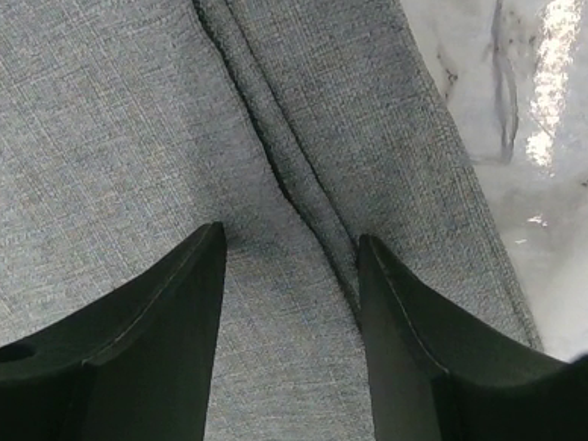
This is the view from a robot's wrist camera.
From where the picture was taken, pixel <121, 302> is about 0.099 m away.
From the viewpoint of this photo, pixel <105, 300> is 0.099 m away.
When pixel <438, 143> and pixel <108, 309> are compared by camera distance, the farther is pixel <438, 143>.
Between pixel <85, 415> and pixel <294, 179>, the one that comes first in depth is pixel <85, 415>.
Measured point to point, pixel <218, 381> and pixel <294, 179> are 0.072 m apart.
